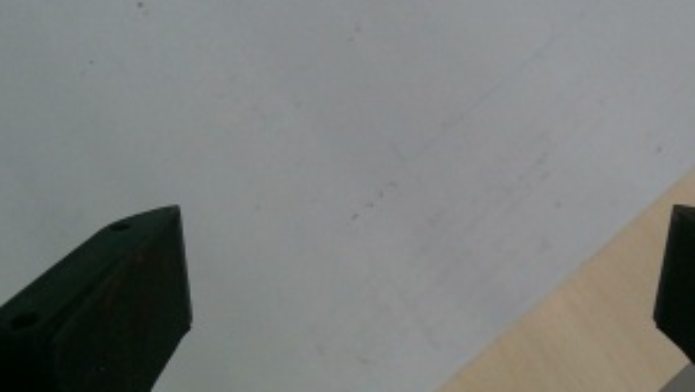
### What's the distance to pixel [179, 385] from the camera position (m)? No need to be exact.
0.31

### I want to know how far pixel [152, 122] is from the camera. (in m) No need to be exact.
0.31

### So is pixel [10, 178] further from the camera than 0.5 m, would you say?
No.

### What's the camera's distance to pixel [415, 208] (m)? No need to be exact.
0.32

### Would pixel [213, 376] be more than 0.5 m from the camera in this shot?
No.

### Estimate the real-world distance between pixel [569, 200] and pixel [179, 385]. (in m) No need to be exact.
0.26

